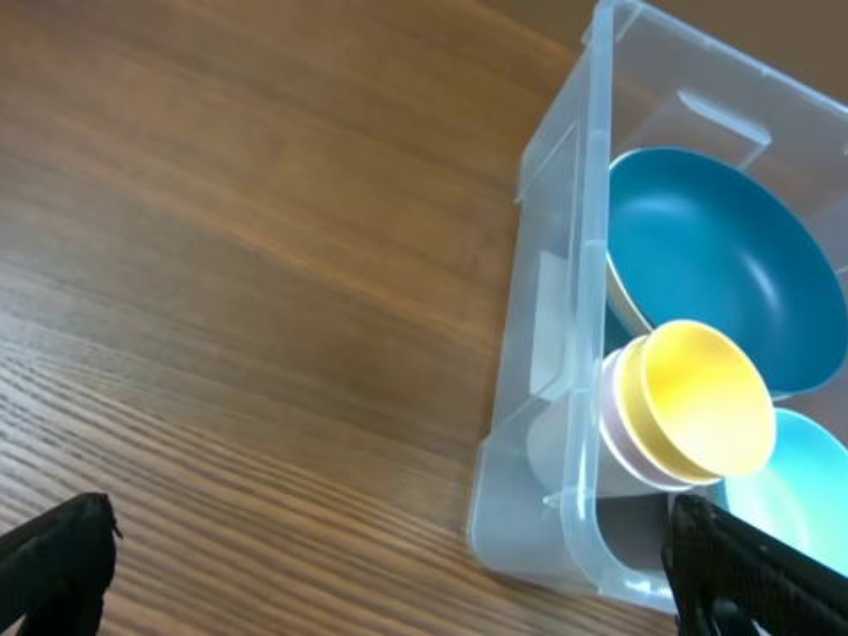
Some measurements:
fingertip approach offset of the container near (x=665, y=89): 396 mm
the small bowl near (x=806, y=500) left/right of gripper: Right
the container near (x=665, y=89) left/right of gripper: Right
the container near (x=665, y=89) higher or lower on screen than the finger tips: Higher
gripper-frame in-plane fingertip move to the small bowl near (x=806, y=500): Right 270 mm; down 197 mm
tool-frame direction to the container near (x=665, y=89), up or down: Up
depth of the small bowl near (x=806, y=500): 371 mm
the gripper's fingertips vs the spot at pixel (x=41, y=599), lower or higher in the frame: Higher
